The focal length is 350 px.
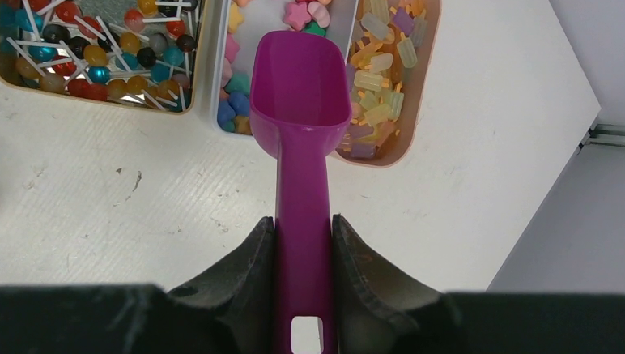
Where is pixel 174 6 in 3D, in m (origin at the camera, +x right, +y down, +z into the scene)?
(-0.104, -0.129, 0.262)

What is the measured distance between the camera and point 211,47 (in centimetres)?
25.6

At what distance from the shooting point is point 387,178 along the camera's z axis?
0.400m

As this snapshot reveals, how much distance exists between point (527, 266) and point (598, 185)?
172 mm

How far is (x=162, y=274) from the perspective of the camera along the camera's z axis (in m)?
0.312

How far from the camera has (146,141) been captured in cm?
28.6

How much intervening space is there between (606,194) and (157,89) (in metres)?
0.629

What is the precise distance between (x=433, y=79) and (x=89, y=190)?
0.361m

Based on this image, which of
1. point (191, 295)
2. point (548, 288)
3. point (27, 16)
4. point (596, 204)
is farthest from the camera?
point (596, 204)

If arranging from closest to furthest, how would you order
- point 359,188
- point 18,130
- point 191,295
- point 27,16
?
point 191,295 → point 27,16 → point 18,130 → point 359,188

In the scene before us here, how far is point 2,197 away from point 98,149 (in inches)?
2.86

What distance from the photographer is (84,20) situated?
0.792 feet

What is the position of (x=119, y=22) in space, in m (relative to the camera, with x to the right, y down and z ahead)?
(-0.144, -0.115, 0.258)

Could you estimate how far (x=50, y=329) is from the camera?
3.1 cm

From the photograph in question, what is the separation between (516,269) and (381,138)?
1.134 feet

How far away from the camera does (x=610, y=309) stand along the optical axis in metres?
0.033

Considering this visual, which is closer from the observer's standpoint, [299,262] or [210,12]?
[299,262]

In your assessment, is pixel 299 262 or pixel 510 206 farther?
pixel 510 206

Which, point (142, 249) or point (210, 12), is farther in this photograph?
point (142, 249)

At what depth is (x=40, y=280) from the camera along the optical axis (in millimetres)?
272

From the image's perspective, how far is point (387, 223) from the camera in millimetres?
413

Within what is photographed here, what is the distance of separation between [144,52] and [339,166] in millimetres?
206

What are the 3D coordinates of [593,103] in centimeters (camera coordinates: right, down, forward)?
(43.4, -11.4, 54.3)
